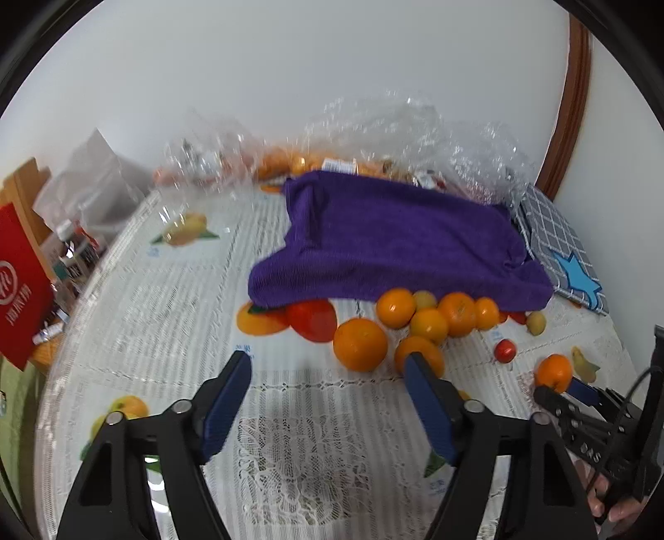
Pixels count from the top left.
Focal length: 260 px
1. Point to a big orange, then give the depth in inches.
(360, 344), 6.7 in
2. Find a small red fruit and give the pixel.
(505, 350)
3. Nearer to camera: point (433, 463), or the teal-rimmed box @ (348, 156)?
Not in the image
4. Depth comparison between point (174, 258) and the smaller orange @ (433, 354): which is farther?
point (174, 258)
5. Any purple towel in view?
Yes
